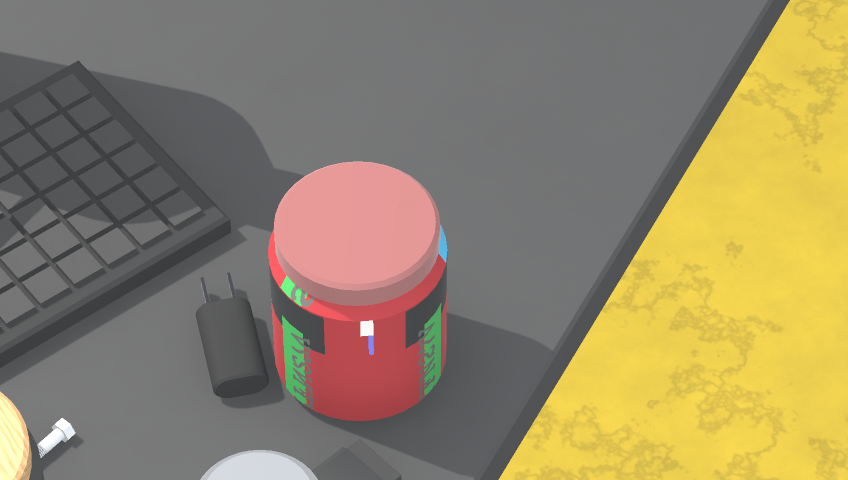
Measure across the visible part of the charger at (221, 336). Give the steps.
Physical size: about 2.5 cm
Endpoints: (202, 341), (255, 328)
Size in pixels = sqrt((255 - 202)^2 + (341 - 328)^2) = 55 px
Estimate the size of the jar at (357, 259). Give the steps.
Physical size: about 12.0 cm
Endpoints: (357, 161), (357, 420)
Size in pixels = 420 - 161 = 259 px
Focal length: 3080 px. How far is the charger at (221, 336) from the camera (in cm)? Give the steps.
Distance = focal length * physical size / size in pixels = 3080 * 2.5 / 55 = 140.0 cm
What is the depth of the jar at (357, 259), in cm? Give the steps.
Distance = focal length * physical size / size in pixels = 3080 * 12.0 / 259 = 142.7 cm
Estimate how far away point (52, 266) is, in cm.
145.1
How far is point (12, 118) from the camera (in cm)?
150.5
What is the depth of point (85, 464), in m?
1.397
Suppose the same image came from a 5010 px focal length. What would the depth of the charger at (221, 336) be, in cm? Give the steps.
Distance = focal length * physical size / size in pixels = 5010 * 2.5 / 55 = 227.7 cm
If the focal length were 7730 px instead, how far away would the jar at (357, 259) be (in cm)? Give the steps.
Distance = focal length * physical size / size in pixels = 7730 * 12.0 / 259 = 358.1 cm
